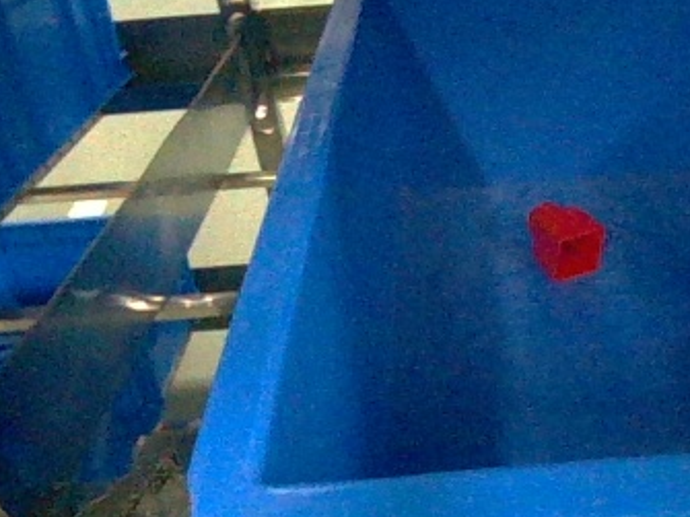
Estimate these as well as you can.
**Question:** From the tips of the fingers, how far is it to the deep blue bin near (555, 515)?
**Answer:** The distance from the fingertips to the deep blue bin near (555, 515) is 59 millimetres.

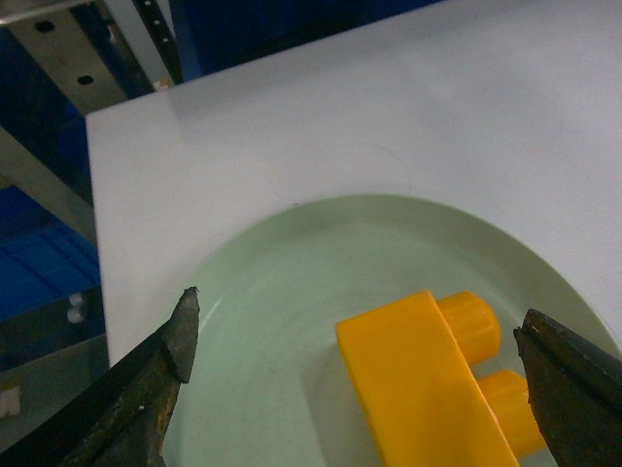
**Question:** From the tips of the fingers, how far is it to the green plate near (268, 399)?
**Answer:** The distance from the fingertips to the green plate near (268, 399) is 76 millimetres.

